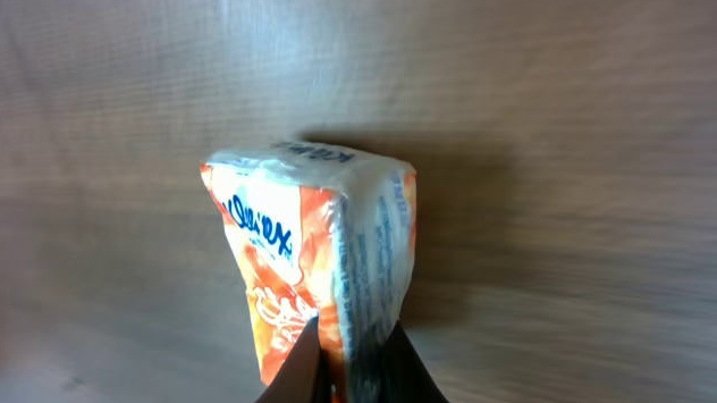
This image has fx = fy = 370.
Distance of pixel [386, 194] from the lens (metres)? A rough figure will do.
0.08m
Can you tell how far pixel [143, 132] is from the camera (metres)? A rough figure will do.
0.13m
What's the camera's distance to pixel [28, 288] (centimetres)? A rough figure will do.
23cm
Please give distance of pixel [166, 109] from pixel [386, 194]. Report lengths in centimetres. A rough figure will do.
9cm
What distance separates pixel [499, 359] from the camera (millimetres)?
105mm
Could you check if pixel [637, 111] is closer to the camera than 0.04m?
No
